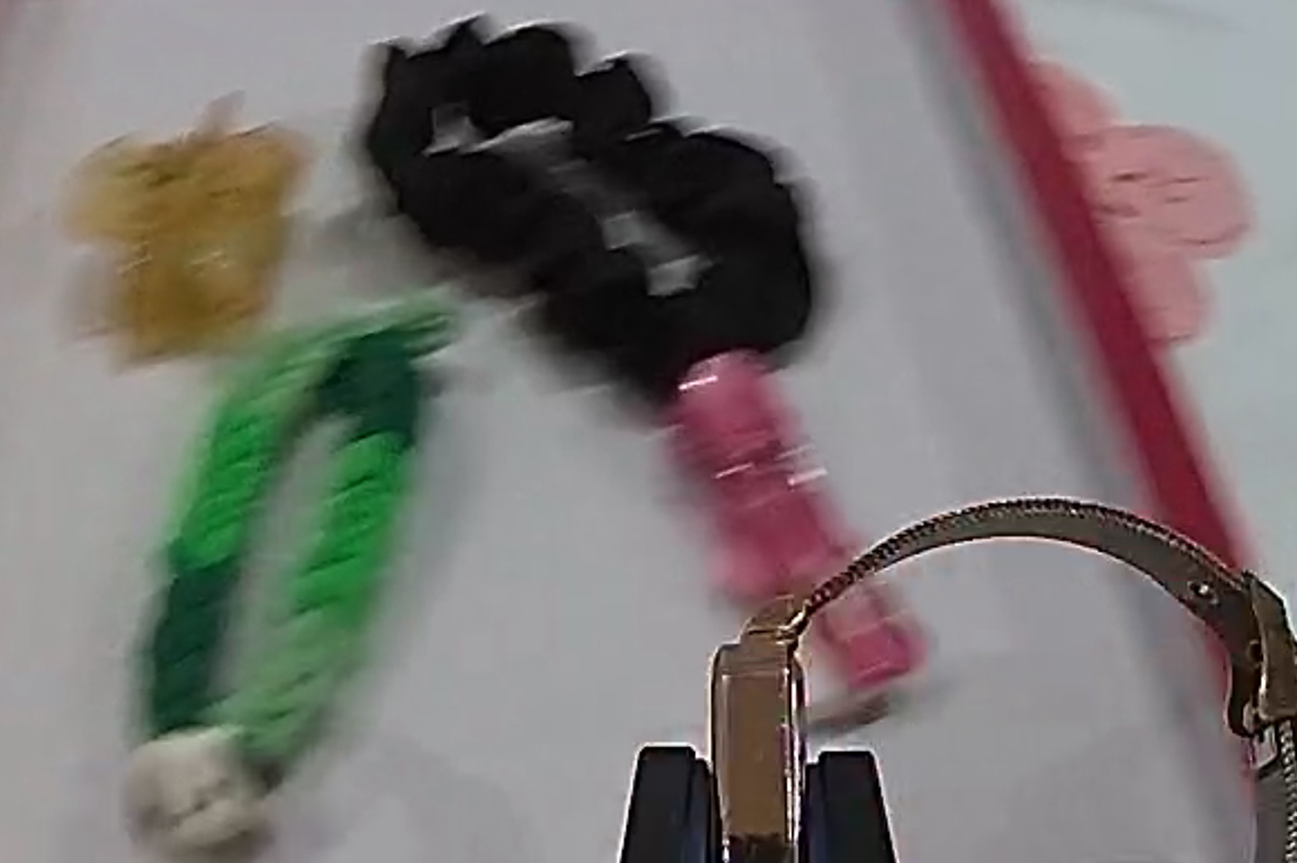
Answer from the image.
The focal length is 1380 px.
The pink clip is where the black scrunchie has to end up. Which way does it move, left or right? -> right
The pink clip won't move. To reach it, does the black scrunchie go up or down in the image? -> down
